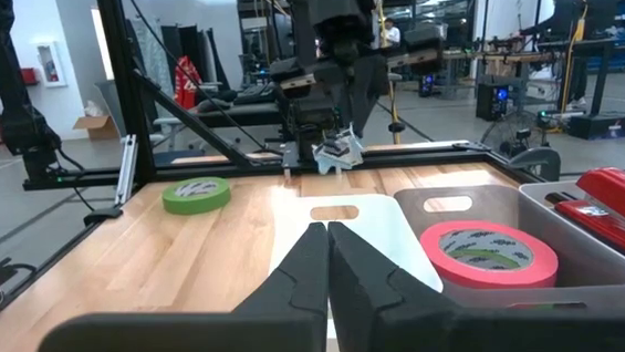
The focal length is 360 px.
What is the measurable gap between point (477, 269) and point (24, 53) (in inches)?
209.23

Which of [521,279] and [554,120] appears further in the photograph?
[554,120]

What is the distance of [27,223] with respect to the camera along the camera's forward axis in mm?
2518

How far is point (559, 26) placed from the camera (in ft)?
11.907

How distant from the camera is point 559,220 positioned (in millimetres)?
344

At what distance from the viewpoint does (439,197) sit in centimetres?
43.6

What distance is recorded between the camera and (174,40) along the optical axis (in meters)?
4.296

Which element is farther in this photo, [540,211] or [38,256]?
[38,256]

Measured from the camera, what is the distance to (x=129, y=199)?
669mm

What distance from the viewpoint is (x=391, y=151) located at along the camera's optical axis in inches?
32.36

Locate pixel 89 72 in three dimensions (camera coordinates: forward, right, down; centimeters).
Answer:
(440.0, -284.7, -131.8)

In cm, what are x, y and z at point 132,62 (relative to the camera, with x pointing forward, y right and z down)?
(68.0, -35.2, -22.1)

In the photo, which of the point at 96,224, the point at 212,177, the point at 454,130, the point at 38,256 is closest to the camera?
the point at 38,256

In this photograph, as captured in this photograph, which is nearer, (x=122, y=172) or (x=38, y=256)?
(x=38, y=256)

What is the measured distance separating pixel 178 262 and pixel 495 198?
1.300ft

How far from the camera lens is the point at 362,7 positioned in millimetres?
341

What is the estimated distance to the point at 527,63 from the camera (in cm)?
372.7

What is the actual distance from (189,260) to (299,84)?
264mm

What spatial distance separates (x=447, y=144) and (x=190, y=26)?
175.15 inches

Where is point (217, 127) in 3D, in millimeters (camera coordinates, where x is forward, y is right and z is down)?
(1246, -335, -169)

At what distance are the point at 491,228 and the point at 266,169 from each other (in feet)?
1.569

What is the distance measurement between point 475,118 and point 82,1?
4.893 metres

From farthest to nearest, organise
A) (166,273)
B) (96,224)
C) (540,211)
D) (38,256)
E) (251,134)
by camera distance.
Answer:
(251,134) > (96,224) > (38,256) > (166,273) > (540,211)
